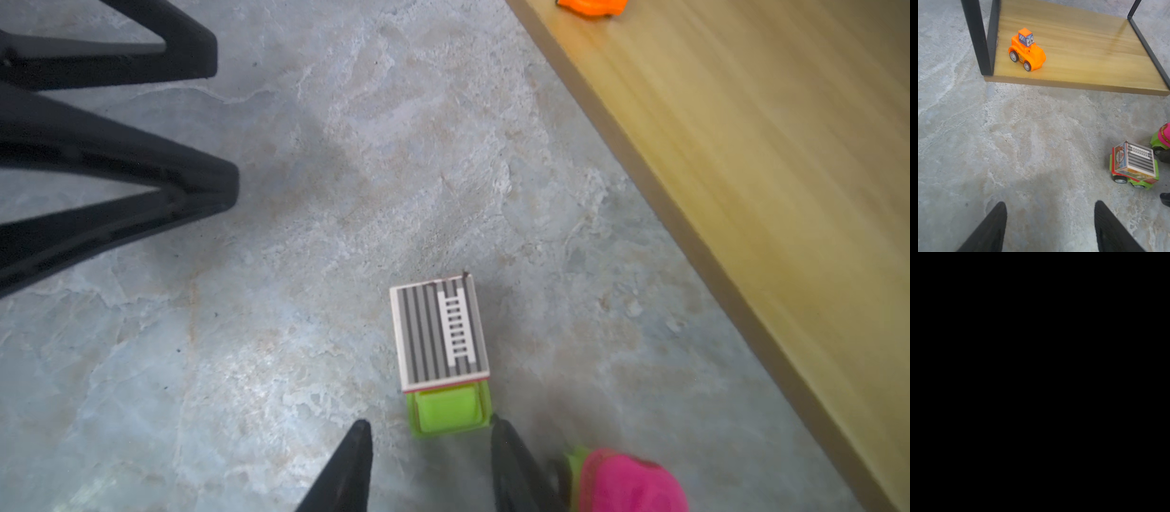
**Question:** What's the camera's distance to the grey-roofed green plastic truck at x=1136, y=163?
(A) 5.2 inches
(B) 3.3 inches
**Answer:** A

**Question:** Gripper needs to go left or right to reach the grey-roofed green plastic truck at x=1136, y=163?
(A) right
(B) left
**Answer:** A

